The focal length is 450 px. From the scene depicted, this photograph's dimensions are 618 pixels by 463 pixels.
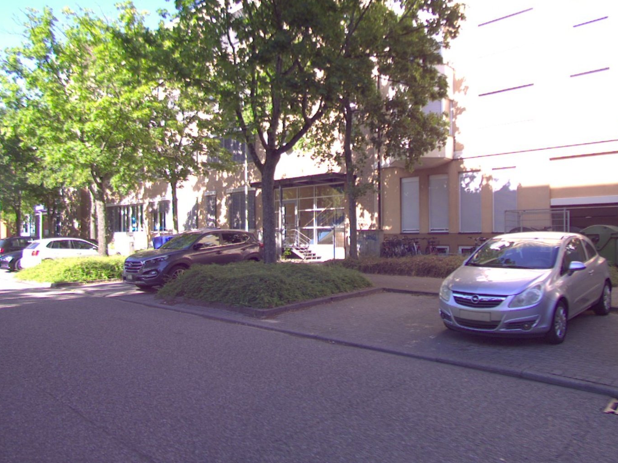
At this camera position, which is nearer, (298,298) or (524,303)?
(524,303)

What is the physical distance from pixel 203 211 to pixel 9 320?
72.9ft

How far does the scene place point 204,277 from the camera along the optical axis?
10353 mm

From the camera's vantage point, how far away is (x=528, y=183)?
1650 centimetres

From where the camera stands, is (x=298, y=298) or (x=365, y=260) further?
(x=365, y=260)

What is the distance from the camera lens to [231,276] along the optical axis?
1004cm

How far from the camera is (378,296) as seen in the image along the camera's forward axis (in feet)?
35.1

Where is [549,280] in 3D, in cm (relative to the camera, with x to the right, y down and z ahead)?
(320, 63, 597)

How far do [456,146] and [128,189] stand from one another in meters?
19.1

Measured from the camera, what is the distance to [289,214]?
26.9 meters

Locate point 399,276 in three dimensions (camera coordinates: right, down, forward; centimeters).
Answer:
(284, 137, 1423)

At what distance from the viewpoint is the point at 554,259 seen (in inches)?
330

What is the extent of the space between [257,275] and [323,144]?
1041 cm

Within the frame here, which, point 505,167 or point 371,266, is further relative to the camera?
point 505,167

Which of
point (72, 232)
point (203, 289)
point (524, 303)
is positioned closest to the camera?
point (524, 303)

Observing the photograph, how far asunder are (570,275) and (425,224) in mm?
13020

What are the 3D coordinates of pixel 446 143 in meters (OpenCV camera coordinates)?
(4.76, -2.95, 15.51)

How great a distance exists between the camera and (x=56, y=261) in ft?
56.8

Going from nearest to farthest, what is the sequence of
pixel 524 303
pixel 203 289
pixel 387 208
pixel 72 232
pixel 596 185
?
1. pixel 524 303
2. pixel 203 289
3. pixel 596 185
4. pixel 387 208
5. pixel 72 232

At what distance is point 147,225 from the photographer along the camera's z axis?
35586 mm

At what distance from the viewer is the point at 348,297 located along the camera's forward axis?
10.3 metres

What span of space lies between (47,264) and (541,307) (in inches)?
656

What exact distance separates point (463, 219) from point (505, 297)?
13.0 metres
